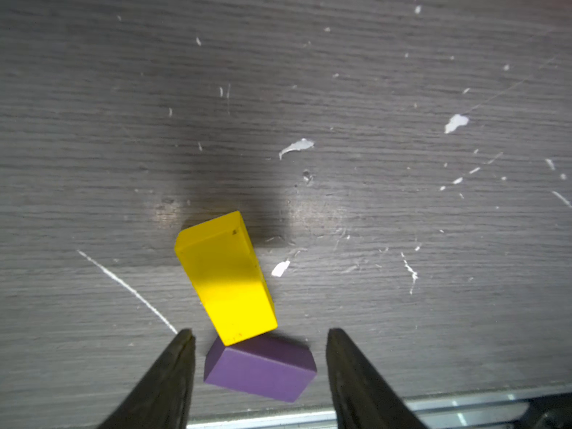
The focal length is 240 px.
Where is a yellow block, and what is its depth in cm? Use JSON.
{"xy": [214, 250], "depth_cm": 10.3}
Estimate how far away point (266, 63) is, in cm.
9.3
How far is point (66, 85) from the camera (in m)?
0.088
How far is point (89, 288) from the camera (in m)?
0.120
